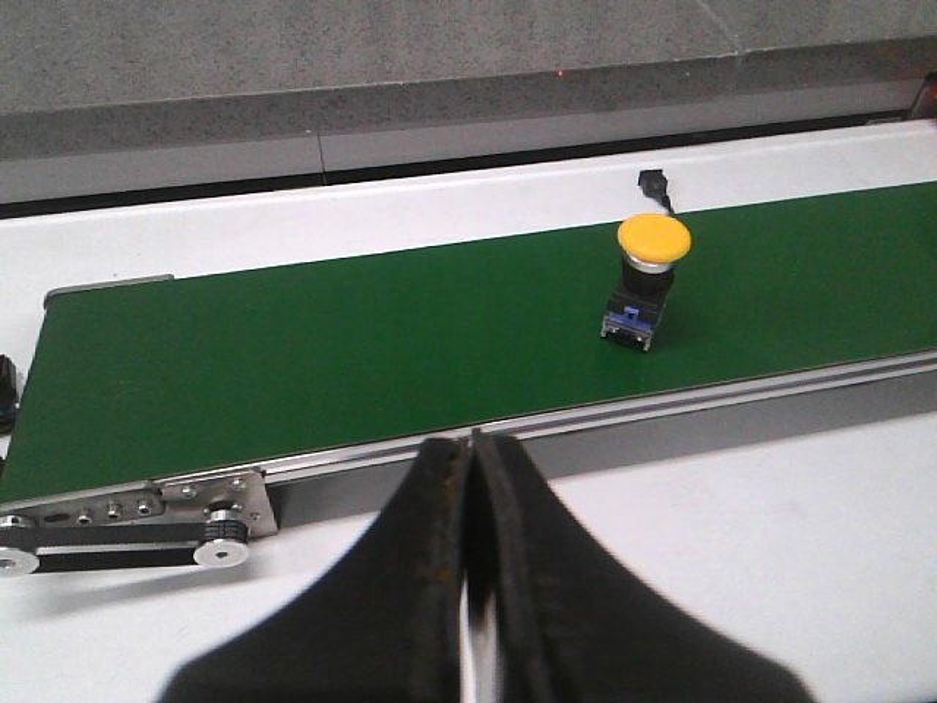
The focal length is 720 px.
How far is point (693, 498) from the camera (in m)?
0.437
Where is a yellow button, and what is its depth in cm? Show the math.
Position in the image: (655, 237)
Endpoints: (618, 238), (690, 238)
Apparent span = 690 − 618 = 72 px
Actual span ≈ 3.7 cm
Depth = focal length × actual span ÷ apparent span = 720 × 3.7 ÷ 72 = 37.0 cm
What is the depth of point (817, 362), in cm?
41.9
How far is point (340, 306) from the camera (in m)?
0.448
